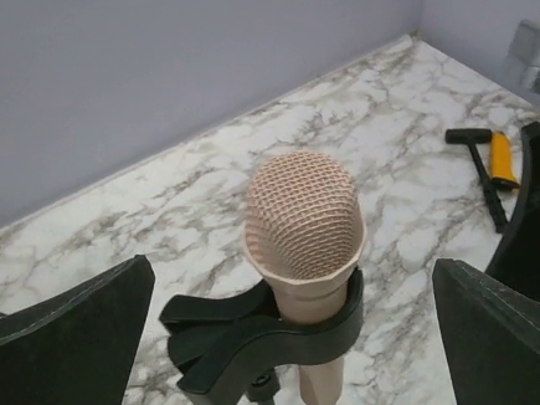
What distance separates the beige microphone at pixel <303, 219> from the camera? Roughly is fine. Write numbers in words.
Seven inches
What is the Euclidean distance between the beige microphone at pixel <303, 219> and the surface at <20, 396>? Roughly is fine. Write numbers in words.
Four inches
From this vantage point, how far off is the surface at <247, 180>? Roughly is fine. Write numbers in words.
Twenty-nine inches
Please compute the straight-line distance between the surface at <222, 285> and the surface at <417, 179>. Roughly is fine. Write numbers in words.
Thirteen inches
Who's farther from the camera here, the surface at <499, 185> or the surface at <20, 396>?
The surface at <499, 185>
Report the depth value at the surface at <435, 383>. Roughly is fine. Write numbers in words.
Twenty inches
For my depth test, please say which of the surface at <284, 101> and the surface at <222, 285> is the farther object.
The surface at <284, 101>
Quick check: how far is the surface at <247, 180> from the surface at <284, 101>? Roughly is fine. Write numbers in words.
Eight inches
